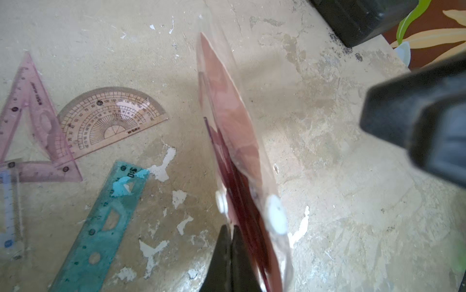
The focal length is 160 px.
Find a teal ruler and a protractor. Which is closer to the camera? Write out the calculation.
Teal ruler: at (81, 275), depth: about 12.0 cm
Protractor: at (109, 114), depth: about 16.0 cm
Depths: 12.0 < 16.0
Closer: teal ruler
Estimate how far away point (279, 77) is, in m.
0.241
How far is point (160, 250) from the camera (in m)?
0.138
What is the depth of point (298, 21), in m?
0.301
